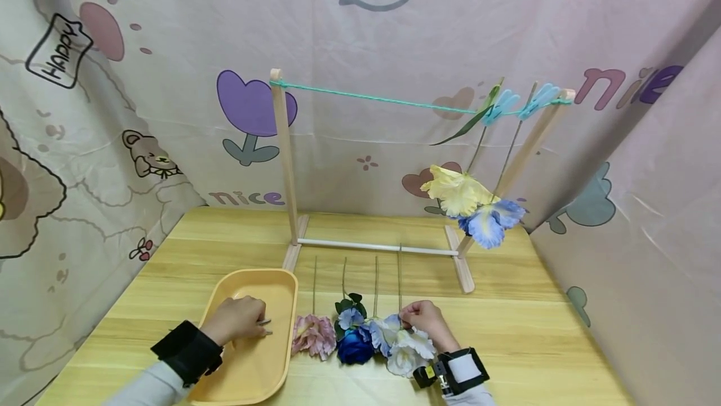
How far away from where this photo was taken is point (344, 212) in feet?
2.537

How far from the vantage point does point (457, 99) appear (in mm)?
488

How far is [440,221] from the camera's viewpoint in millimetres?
764

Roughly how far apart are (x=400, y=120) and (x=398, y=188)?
0.205 meters

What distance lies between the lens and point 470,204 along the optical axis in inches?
18.86

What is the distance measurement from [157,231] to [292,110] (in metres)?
0.493

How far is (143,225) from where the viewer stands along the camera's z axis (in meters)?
0.599

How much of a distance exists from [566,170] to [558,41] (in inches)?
12.34

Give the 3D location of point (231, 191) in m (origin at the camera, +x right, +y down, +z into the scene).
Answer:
(-0.335, -0.037, 0.690)

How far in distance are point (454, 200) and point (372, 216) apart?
323 millimetres

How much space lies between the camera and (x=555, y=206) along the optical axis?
27.00 inches

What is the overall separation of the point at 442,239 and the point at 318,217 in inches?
14.13

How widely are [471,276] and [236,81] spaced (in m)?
0.669

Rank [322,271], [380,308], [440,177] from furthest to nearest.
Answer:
[322,271] → [380,308] → [440,177]

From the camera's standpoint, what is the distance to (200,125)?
0.516 m

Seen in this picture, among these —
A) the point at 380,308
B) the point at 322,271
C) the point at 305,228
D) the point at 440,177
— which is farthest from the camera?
the point at 305,228

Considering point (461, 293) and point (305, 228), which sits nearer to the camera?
point (461, 293)

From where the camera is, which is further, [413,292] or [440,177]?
[413,292]

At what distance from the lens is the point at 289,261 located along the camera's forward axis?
0.625m

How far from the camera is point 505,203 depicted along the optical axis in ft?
1.605

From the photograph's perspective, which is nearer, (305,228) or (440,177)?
(440,177)

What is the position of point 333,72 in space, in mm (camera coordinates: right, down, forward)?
(-41, -249, 442)

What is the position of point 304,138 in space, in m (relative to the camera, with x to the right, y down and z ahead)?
(-0.113, -0.154, 0.551)
